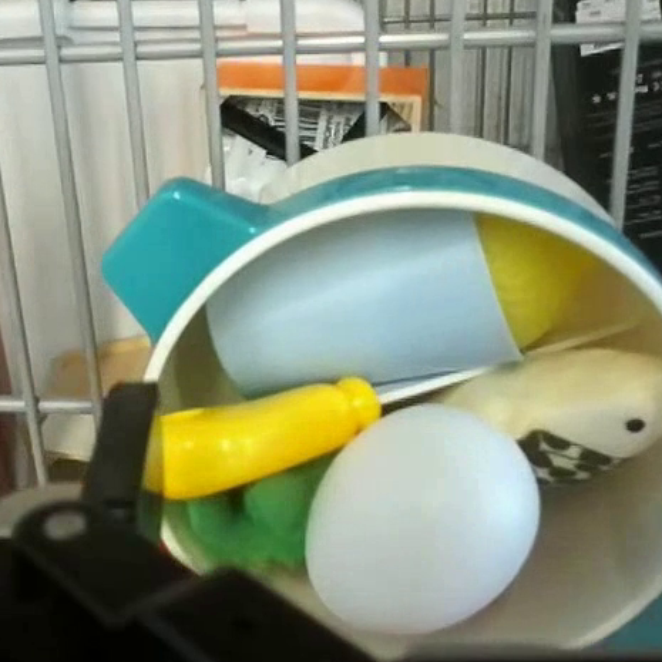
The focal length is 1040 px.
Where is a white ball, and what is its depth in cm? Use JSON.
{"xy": [423, 523], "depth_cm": 20.8}
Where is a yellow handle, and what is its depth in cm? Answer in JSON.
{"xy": [234, 444], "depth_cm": 21.7}
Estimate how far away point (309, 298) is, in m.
0.229
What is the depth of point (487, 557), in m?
0.208
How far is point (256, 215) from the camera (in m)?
0.217
